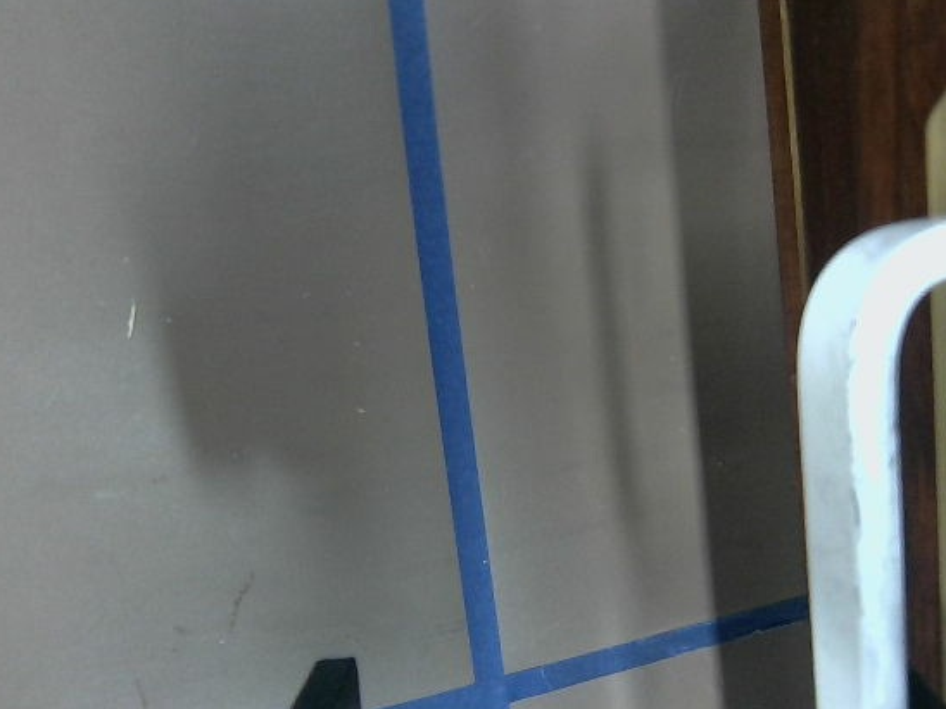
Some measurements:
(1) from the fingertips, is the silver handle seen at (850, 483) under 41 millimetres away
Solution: no
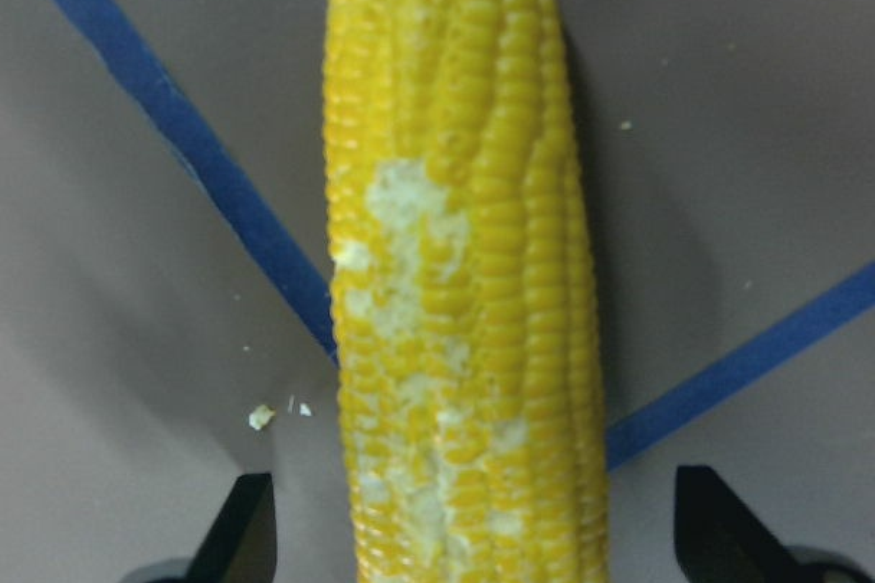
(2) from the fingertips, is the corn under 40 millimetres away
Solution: no
